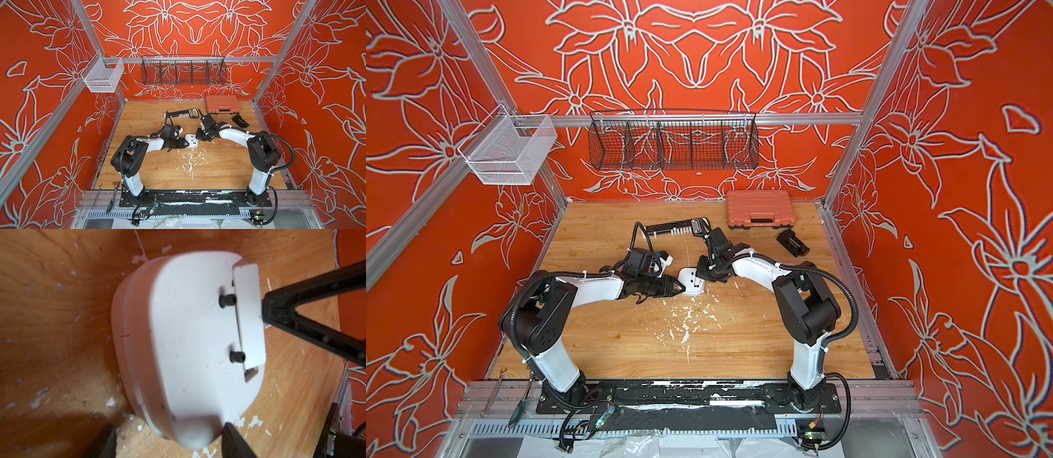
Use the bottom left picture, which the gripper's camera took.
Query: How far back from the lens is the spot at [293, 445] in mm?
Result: 290
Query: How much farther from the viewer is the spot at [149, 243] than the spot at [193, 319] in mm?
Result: 23
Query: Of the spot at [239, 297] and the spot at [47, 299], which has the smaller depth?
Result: spot at [47, 299]
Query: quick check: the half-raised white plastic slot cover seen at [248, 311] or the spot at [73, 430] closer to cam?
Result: spot at [73, 430]
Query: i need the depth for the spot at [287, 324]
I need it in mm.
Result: 119
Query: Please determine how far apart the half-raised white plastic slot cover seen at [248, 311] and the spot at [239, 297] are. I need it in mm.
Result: 10
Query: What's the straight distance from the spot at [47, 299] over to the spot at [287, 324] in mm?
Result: 130
